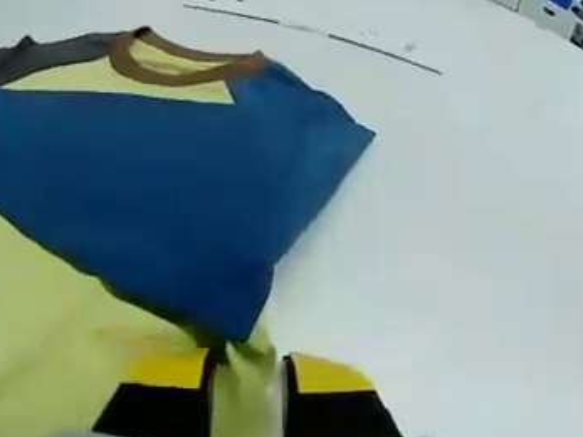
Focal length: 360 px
farther from camera (the surface at column 467, row 429 vs the surface at column 232, row 133) = the surface at column 232, row 133
farther from camera (the surface at column 432, row 125 vs the surface at column 224, row 377) = the surface at column 432, row 125
farther from camera (the surface at column 236, row 36 vs the surface at column 289, row 229) = the surface at column 236, row 36
